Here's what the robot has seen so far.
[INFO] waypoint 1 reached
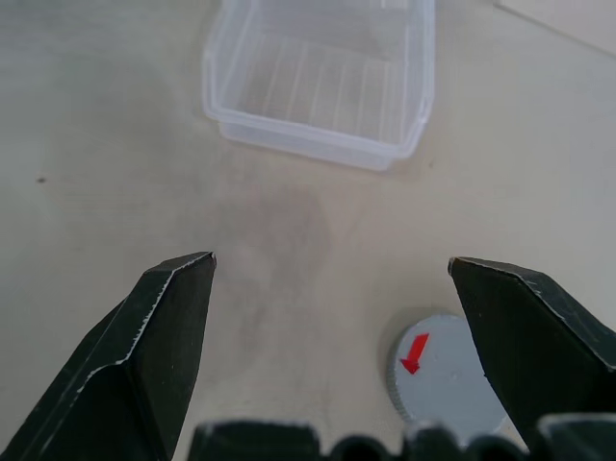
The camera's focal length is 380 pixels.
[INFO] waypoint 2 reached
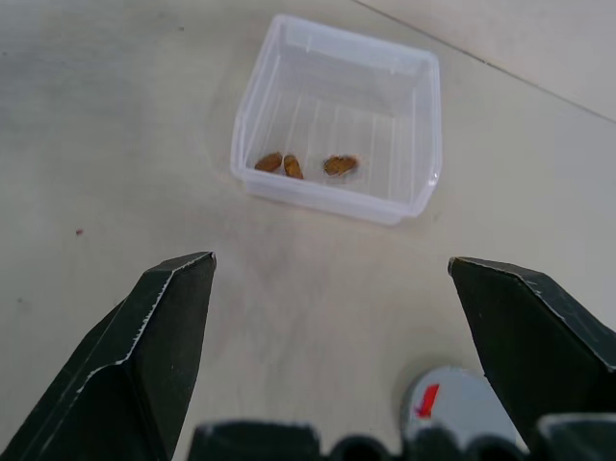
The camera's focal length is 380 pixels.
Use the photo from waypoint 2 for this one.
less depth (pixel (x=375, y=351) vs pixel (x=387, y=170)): Pixel (x=375, y=351).
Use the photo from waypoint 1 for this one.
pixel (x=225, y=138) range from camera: 207 mm.
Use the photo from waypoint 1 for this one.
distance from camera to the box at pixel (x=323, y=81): 237 mm.
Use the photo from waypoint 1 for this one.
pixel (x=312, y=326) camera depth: 168 mm.
